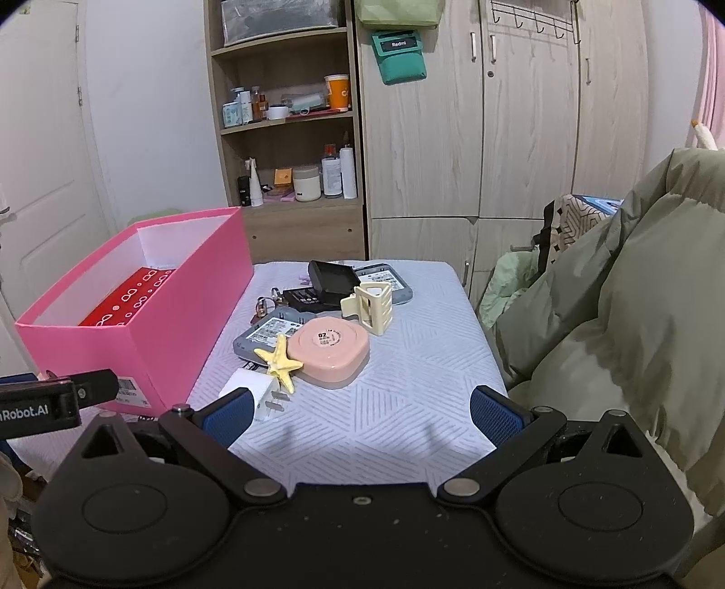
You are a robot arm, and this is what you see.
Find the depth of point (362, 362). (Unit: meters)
0.323 m
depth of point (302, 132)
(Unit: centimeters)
121.4 cm
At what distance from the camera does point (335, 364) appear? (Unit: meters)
0.300 m
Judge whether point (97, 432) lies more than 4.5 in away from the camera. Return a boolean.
False
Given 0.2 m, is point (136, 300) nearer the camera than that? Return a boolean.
False
